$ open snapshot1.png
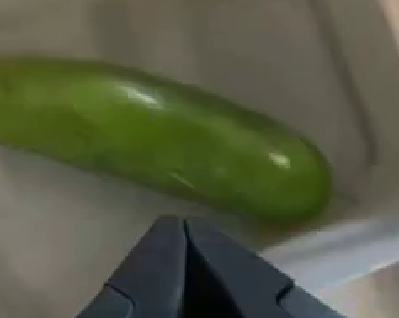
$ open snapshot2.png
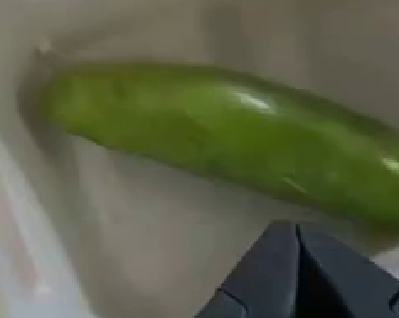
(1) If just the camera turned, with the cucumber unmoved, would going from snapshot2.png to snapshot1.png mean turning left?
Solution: no
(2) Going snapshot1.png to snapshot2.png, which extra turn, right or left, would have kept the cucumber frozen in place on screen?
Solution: right
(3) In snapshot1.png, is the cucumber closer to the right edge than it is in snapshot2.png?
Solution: no
